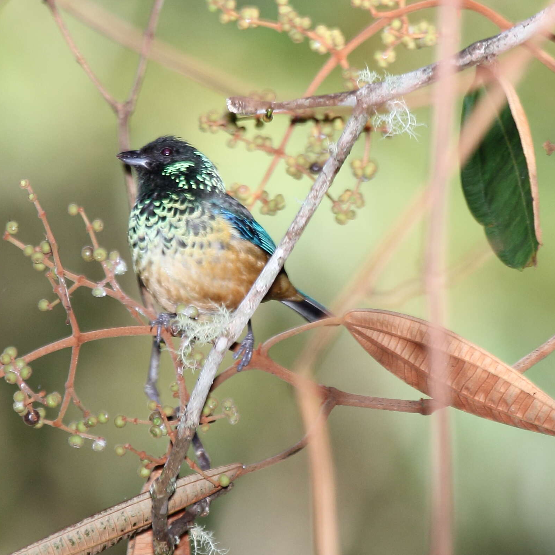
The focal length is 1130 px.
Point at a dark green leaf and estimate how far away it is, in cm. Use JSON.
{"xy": [502, 189], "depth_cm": 41.6}
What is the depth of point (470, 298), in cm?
62.3
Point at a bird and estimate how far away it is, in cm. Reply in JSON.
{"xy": [199, 239], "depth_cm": 47.1}
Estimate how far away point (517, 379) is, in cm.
35.1
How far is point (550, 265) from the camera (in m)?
0.623
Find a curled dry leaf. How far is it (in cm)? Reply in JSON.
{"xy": [470, 377], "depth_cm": 35.9}
